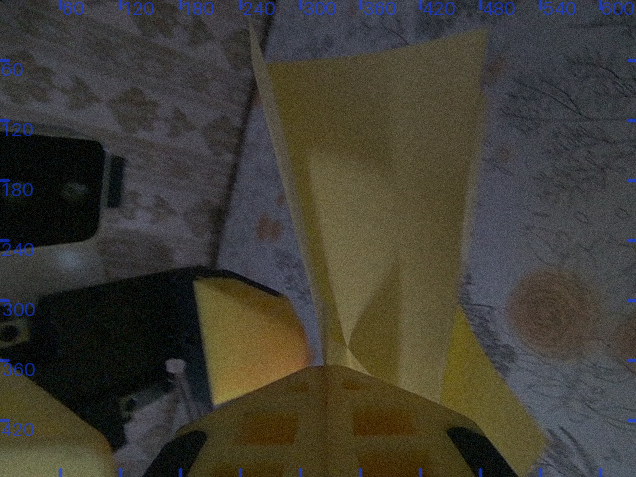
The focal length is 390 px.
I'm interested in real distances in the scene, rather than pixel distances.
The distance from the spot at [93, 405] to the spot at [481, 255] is 7.9 inches.
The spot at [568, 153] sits 7.3 inches from the camera.
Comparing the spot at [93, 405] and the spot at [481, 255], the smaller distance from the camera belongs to the spot at [93, 405].
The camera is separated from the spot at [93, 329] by 6.1 inches.
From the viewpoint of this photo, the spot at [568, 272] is 7.0 inches away.
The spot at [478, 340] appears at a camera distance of 8.3 inches.
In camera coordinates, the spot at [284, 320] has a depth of 6.1 inches.
